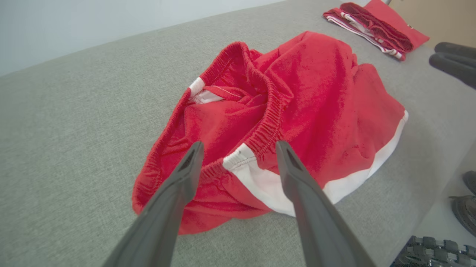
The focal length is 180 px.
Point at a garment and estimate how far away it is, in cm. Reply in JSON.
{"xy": [315, 96], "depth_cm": 17.2}
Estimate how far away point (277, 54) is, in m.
0.185
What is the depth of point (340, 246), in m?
0.055
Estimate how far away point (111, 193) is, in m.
0.155
